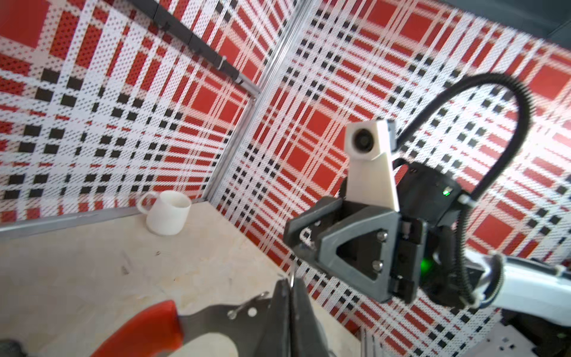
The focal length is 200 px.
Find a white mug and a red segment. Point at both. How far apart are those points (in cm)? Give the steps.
White mug: at (167, 214), depth ≈ 52.7 cm
Red segment: at (68, 20), depth ≈ 31.4 cm
Gap in the image plane ≈ 32.5 cm
Depth gap = 52.7 − 31.4 = 21.3 cm
Straight-line distance = √(gap in the image plane² + depth gap²) = √(32.5² + 21.3²) = 38.9 cm
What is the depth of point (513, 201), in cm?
54.1
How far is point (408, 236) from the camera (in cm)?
16.7
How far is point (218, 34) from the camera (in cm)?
52.1
